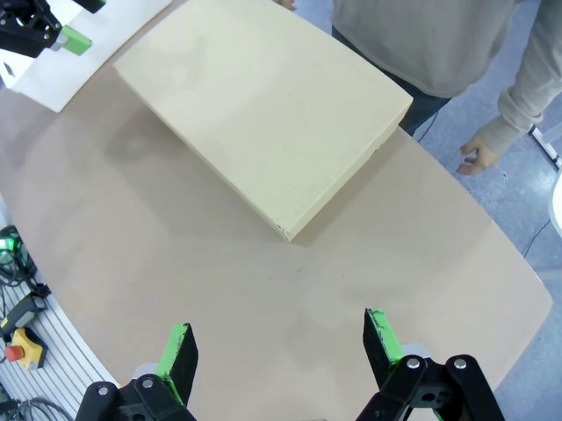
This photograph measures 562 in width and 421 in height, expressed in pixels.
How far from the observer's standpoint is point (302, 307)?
1.384ft

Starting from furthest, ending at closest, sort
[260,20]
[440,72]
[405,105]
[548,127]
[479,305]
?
[548,127]
[440,72]
[479,305]
[260,20]
[405,105]

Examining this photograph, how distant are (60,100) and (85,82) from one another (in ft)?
0.21

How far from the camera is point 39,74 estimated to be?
0.40 metres

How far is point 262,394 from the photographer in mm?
408

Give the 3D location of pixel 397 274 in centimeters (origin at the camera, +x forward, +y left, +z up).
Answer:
(41.9, -16.2, -7.5)

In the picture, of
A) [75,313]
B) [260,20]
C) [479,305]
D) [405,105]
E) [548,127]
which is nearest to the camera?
[405,105]

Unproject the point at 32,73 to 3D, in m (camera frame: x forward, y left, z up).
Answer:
(0.381, 0.421, 0.251)

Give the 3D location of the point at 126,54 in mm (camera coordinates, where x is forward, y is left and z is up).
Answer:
(365, 213, 230)

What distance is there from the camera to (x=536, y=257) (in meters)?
1.21

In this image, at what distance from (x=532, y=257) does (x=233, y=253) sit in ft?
4.99

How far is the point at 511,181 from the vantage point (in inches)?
50.31

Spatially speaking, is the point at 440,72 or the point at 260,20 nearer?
the point at 260,20

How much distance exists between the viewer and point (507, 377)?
1.13 metres

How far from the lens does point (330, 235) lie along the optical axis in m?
0.43

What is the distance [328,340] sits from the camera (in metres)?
0.41

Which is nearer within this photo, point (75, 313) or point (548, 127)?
point (75, 313)

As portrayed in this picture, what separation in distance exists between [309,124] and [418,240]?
22.9 cm

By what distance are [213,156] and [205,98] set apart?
75 millimetres

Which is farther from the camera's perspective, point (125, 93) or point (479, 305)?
point (125, 93)

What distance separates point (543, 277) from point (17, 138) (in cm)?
133.4

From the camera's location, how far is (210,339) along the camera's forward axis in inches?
16.70

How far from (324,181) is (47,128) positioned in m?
0.56
